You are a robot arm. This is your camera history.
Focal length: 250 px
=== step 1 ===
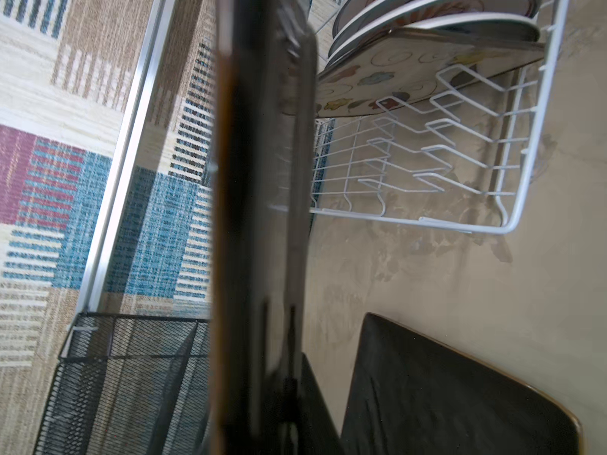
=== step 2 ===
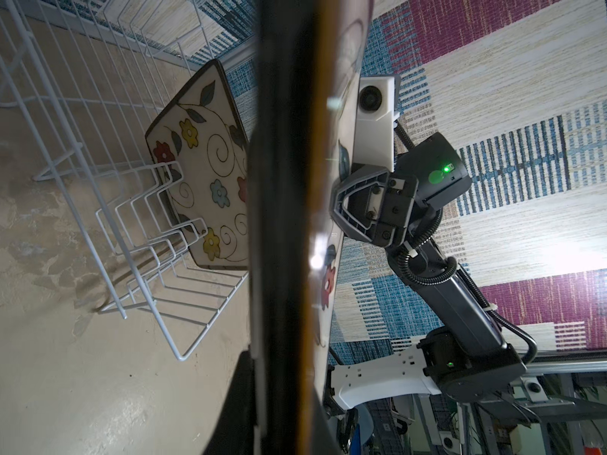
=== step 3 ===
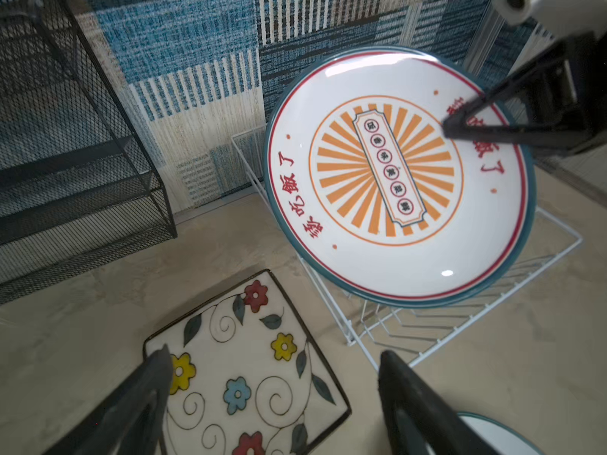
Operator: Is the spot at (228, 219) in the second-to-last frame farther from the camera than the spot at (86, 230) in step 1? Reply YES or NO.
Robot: NO
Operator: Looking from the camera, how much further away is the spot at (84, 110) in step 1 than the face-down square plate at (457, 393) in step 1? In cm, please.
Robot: 9.9
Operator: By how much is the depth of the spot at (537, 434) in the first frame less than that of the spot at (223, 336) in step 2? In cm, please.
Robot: 25.0
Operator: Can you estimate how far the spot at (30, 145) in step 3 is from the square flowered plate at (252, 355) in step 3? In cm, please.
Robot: 43.5
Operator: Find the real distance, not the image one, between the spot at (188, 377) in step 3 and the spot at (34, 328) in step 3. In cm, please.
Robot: 31.1
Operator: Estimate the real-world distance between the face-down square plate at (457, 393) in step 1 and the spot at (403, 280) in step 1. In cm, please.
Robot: 12.6
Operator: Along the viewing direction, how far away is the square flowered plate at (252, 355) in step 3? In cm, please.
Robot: 34.8
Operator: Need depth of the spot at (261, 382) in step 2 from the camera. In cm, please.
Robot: 6.2
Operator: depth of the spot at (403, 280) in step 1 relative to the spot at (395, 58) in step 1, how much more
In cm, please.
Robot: 14.5
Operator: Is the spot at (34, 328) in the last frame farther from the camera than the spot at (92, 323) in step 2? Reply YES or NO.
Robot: YES
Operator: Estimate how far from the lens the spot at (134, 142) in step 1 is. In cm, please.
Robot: 36.7
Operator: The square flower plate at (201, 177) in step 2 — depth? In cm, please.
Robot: 32.0
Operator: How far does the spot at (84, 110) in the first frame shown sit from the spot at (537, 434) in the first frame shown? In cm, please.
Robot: 64.1
